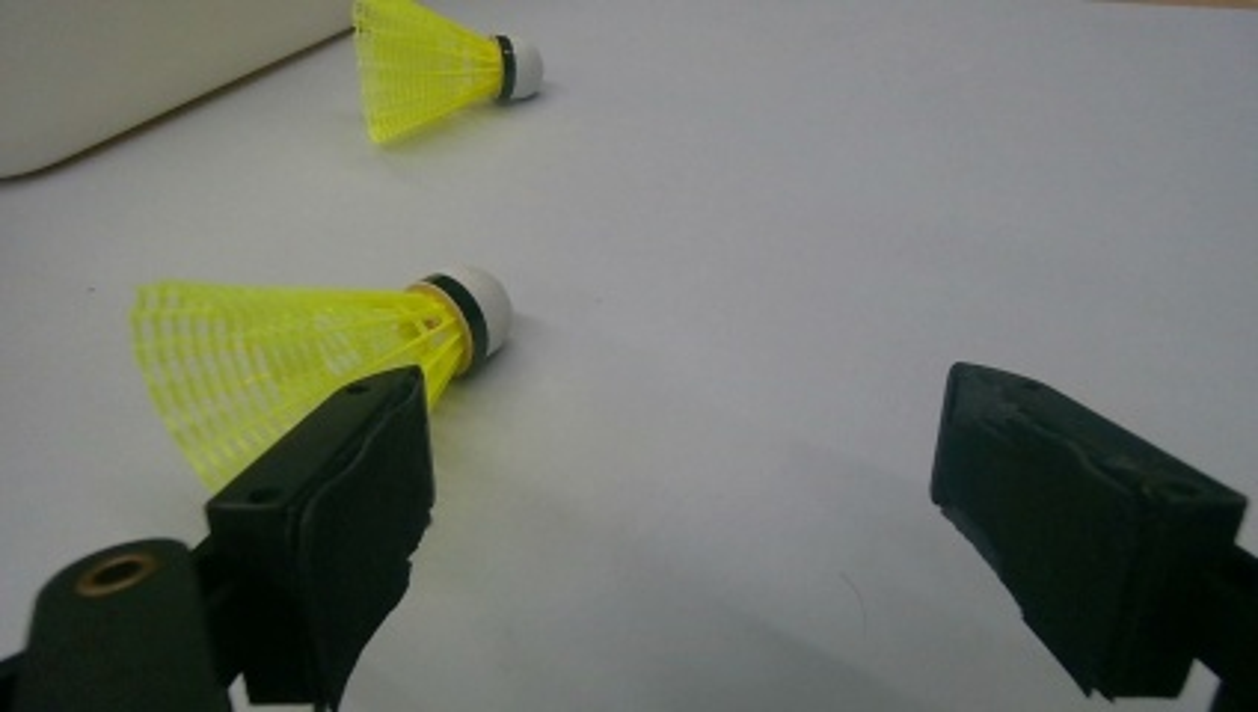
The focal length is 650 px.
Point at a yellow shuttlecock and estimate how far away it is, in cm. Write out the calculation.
Location: (434, 66)
Edges: (359, 72), (539, 50)
Size in pixels = sqrt((539 - 359)^2 + (72 - 50)^2) = 181 px
Physical size: about 7.8 cm
Depth = focal length * physical size / size in pixels = 650 * 7.8 / 181 = 28.0 cm
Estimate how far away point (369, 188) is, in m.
0.26
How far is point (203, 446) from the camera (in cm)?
16.4
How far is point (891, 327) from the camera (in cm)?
17.9
